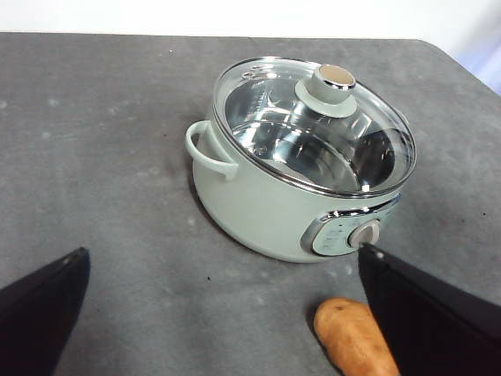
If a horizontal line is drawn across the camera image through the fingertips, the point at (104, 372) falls below it.
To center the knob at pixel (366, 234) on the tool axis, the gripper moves 14.6cm to the right and 12.8cm down.
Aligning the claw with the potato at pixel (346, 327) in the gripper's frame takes 11.7cm to the right and 19.9cm down.
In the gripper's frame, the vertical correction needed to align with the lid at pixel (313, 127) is 5.4cm down.
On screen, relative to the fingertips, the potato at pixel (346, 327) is lower.
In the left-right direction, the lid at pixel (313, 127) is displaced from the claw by 11.9cm to the right.
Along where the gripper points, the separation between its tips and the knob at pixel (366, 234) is 25.4cm.
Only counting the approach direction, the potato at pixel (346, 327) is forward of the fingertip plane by 19.7cm.
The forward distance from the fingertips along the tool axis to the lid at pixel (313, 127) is 41.3cm.
